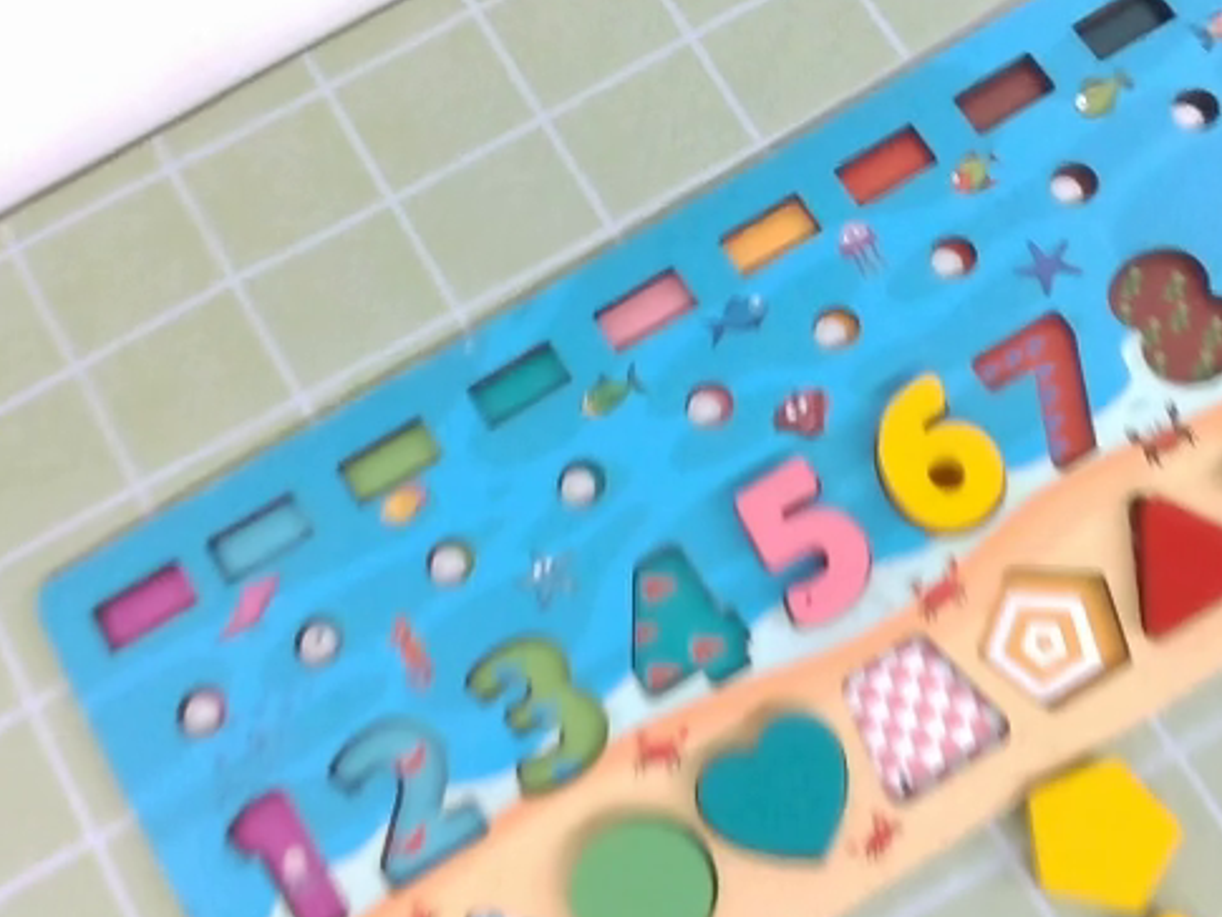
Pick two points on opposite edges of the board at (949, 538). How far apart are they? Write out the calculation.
True span ≈ 17.8 cm
Opposite edges: (736, 178), (1079, 757)
Span in pixels = √((1079 - 736)² + (757 - 178)²) = 673 px
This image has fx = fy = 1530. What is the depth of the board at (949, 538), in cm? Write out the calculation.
Distance = focal length · true span / span in pixels = 1530 · 17.8 / 673 = 40.5 cm
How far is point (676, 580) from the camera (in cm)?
38.6
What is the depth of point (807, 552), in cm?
38.2
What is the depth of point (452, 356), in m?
0.407
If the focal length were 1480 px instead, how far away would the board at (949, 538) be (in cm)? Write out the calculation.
Distance = focal length · true span / span in pixels = 1480 · 17.8 / 673 = 39.1 cm
